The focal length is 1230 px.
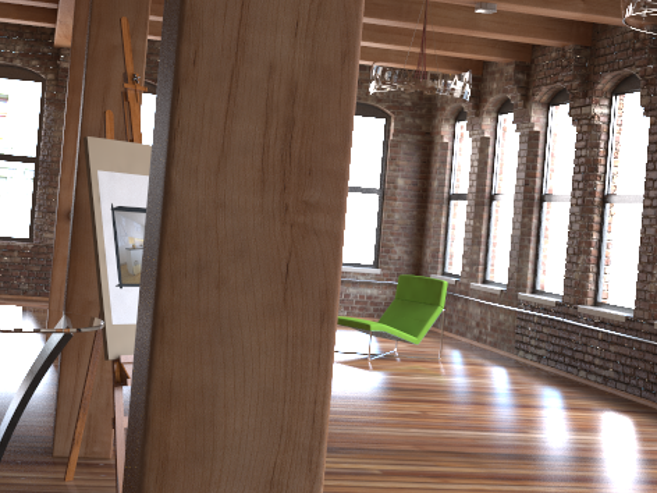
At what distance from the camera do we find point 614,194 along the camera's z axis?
11.3 m

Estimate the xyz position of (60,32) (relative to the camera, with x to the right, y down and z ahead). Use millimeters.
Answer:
(-2949, -2354, 13563)

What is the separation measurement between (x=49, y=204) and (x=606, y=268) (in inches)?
281

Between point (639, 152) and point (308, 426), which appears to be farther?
point (639, 152)

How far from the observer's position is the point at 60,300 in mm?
10499

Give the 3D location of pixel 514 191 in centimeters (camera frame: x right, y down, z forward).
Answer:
(208, -62, 1374)

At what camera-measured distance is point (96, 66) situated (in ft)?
20.3

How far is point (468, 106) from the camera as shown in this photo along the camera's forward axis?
14.5m

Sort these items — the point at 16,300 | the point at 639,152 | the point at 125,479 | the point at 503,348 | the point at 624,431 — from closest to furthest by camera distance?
1. the point at 125,479
2. the point at 624,431
3. the point at 639,152
4. the point at 503,348
5. the point at 16,300

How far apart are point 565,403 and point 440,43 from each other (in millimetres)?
4500

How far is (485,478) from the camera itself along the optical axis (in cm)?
656

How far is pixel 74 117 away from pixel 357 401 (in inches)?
141

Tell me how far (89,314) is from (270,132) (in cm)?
446

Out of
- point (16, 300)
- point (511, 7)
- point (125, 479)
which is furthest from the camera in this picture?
point (16, 300)

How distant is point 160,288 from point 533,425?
691 centimetres

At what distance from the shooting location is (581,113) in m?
11.6

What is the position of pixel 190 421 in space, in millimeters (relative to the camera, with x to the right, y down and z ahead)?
(-214, 270, 1921)

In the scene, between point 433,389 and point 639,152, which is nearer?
point 433,389

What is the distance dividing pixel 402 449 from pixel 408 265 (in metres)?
9.12

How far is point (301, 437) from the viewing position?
1.96 meters

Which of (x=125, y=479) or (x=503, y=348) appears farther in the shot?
(x=503, y=348)

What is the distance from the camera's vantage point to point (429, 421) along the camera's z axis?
327 inches

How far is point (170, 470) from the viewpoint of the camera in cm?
192
